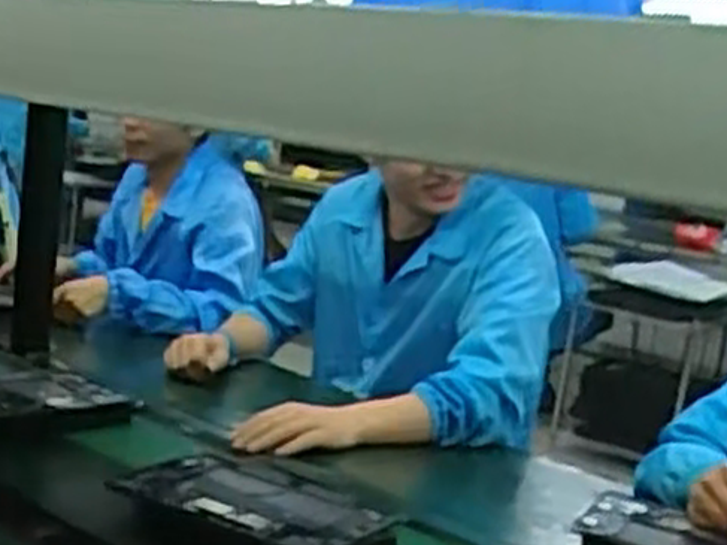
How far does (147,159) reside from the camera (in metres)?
2.15

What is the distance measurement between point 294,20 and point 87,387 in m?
1.16

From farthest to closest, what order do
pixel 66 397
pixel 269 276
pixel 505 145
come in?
pixel 269 276 → pixel 66 397 → pixel 505 145

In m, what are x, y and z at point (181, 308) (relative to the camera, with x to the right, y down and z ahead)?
(-0.331, 0.065, 2.082)

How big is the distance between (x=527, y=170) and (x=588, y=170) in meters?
0.03

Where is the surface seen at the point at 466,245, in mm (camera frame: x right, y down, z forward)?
(160, -42, 1819)

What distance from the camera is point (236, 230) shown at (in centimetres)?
215.7

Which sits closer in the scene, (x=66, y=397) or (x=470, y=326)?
(x=66, y=397)

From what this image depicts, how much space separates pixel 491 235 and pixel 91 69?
134.3cm

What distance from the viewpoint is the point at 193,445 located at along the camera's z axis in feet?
4.69

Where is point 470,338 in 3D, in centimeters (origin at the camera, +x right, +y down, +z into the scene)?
(16.3, 10.0, 177.9)

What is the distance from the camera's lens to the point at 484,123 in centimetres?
39.8

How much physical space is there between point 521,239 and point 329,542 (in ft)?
2.49

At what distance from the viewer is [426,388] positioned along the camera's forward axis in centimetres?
167.9

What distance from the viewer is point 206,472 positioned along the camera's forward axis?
1.29 m

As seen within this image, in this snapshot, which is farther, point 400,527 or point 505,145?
point 400,527

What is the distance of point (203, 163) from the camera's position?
2.13 meters

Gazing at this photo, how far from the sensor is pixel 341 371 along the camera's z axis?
79.80 inches

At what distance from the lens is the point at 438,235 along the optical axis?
72.69 inches

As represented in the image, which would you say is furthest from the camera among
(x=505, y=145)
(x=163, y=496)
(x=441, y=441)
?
(x=441, y=441)

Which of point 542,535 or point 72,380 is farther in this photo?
point 72,380

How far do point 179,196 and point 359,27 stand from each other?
5.926ft

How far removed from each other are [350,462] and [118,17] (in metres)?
1.14
